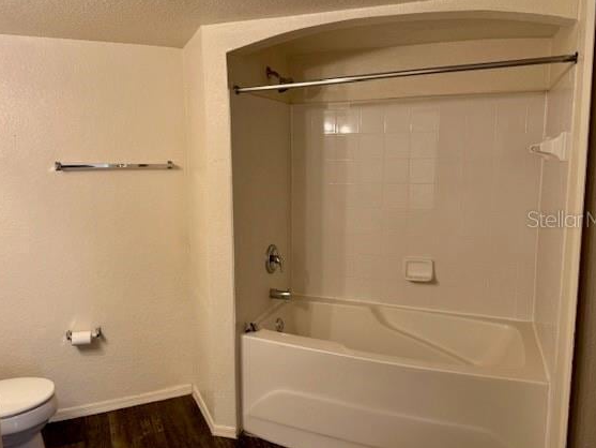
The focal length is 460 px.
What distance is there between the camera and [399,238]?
9.15ft

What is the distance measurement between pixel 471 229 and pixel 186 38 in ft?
6.15

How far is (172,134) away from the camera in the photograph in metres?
2.58

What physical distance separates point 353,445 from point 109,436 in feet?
4.21

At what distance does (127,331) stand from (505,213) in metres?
2.24

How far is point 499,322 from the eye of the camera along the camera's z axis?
2583 millimetres

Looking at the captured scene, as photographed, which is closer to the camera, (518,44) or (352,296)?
(518,44)

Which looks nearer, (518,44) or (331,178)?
(518,44)

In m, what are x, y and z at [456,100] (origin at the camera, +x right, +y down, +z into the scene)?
(0.88, -0.69, 2.57)

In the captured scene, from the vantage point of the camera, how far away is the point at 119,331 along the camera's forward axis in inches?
103

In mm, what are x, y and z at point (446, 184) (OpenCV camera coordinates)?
(849, -224, 2647)

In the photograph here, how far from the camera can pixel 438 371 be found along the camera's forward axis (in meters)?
1.98

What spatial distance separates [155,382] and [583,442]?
7.13ft

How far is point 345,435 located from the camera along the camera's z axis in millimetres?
2167

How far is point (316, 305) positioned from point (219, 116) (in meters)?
1.35

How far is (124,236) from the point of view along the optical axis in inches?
101

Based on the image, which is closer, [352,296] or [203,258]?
[203,258]

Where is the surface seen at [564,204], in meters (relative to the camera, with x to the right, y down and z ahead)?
(0.99, -0.07, 1.73)

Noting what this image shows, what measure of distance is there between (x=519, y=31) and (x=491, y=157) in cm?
64

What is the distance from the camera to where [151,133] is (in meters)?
2.54

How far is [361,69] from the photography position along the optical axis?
269 cm
